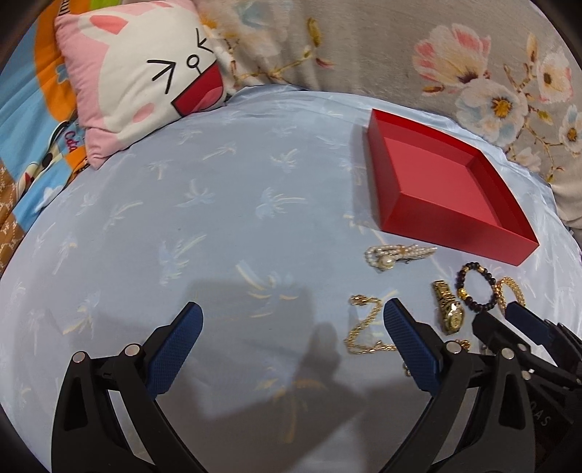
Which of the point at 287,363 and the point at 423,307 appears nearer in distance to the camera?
the point at 287,363

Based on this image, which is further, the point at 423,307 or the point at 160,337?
the point at 423,307

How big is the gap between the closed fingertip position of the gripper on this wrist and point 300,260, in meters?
0.049

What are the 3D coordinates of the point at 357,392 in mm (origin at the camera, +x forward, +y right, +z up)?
(113, 42, -100)

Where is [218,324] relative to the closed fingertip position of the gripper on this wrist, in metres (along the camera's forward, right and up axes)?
(0.006, -0.048, -0.024)

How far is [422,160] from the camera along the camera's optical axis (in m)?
0.311

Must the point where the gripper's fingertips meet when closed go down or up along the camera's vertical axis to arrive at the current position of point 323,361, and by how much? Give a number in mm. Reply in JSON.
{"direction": "down", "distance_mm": 45}

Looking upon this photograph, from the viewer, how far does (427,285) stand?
0.168 m

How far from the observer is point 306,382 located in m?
0.117

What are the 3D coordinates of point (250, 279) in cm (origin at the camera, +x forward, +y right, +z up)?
(16.1, -3.0, -3.2)

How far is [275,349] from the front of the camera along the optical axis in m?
0.130

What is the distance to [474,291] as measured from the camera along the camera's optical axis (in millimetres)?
164

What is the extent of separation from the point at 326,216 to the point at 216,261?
10.8 cm

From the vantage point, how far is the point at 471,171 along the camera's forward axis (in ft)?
1.062

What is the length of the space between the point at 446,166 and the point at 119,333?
489 millimetres

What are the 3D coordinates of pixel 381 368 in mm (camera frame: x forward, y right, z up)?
(124, 61, -89)

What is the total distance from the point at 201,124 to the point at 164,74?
127mm

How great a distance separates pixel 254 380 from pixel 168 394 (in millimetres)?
59

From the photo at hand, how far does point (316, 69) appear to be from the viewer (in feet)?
1.313

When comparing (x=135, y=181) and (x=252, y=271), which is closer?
(x=252, y=271)

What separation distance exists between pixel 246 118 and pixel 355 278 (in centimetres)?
31.8

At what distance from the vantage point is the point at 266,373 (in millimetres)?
119

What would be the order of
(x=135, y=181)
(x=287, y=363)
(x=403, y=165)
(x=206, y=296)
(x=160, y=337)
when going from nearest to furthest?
(x=160, y=337) → (x=287, y=363) → (x=206, y=296) → (x=135, y=181) → (x=403, y=165)

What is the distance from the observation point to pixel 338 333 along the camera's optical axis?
0.140 meters

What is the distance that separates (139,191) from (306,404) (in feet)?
0.869

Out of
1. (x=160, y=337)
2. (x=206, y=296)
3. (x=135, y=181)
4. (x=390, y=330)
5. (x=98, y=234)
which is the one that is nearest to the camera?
(x=160, y=337)

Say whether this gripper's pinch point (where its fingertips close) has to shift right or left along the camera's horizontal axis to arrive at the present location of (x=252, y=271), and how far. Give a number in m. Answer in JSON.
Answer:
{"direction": "left", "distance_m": 0.029}
